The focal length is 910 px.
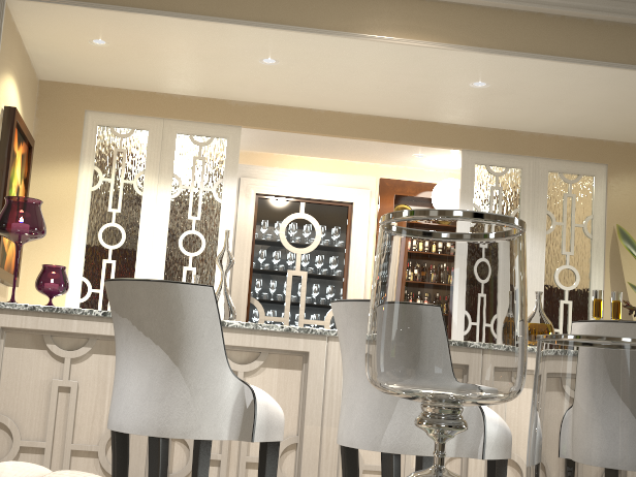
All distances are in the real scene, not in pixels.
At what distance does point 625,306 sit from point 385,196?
78.3 inches

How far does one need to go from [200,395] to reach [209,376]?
0.06 m

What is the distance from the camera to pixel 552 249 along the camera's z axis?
4.91 metres

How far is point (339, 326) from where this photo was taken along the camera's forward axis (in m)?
2.63

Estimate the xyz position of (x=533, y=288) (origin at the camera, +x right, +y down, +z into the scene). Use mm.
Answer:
(1114, 261, 4851)

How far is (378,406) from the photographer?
2.51 m

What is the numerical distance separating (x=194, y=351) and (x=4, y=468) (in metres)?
1.00

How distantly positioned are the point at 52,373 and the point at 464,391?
1913mm

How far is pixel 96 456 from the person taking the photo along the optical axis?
292 centimetres

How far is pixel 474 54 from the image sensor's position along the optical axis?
151 inches

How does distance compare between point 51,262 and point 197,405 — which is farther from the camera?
point 51,262

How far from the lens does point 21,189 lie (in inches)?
158

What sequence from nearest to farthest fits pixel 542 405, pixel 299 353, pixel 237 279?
pixel 542 405 → pixel 299 353 → pixel 237 279

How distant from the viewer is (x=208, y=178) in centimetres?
463

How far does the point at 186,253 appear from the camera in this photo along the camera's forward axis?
4554mm

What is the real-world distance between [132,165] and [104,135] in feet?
0.68

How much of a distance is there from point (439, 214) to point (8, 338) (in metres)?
1.96

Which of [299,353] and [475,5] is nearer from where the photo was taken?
[299,353]

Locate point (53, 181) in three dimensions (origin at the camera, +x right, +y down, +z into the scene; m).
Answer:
(-1.32, -0.29, 4.47)

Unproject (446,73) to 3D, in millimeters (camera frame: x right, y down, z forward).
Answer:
(563, -725, 4086)

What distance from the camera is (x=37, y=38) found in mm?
3917

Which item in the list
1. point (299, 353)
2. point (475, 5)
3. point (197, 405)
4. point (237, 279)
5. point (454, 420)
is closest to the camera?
point (454, 420)

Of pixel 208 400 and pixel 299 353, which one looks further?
pixel 299 353
